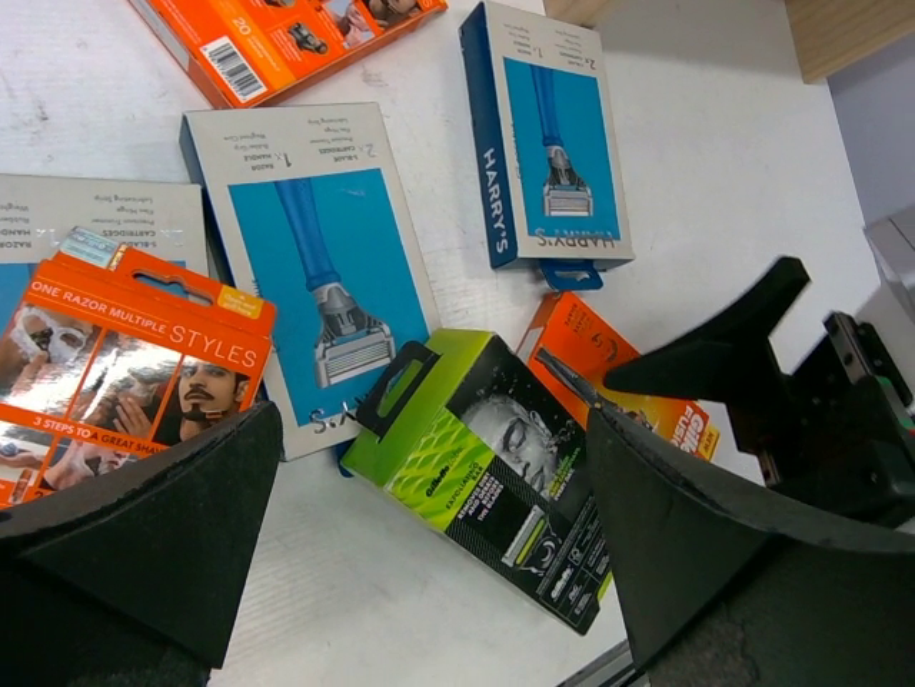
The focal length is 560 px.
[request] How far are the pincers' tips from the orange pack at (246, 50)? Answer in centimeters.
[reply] 27.2
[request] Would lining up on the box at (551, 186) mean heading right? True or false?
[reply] true
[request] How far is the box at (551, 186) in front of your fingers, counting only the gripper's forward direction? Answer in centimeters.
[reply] 26.4
